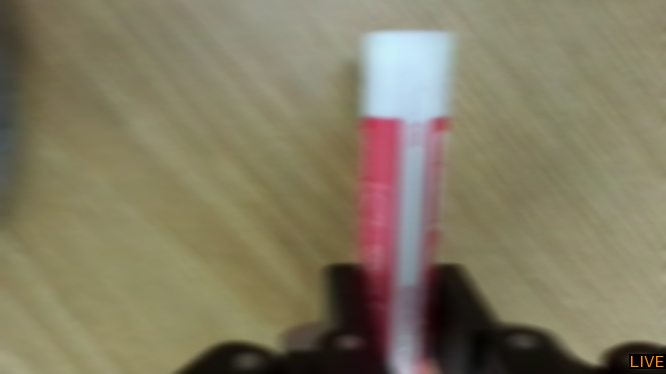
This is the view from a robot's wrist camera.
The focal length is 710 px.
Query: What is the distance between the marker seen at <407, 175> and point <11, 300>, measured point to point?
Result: approx. 0.109 metres
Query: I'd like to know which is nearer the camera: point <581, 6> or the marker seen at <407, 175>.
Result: the marker seen at <407, 175>
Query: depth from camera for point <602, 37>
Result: approx. 0.186 metres
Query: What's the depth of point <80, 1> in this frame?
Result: approx. 0.172 metres
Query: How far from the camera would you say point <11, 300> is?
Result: approx. 0.180 metres
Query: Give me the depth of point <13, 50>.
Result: approx. 0.172 metres
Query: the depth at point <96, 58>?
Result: approx. 0.174 metres
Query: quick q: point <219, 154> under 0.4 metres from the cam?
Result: yes
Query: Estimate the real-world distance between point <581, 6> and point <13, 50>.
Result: approx. 0.140 metres
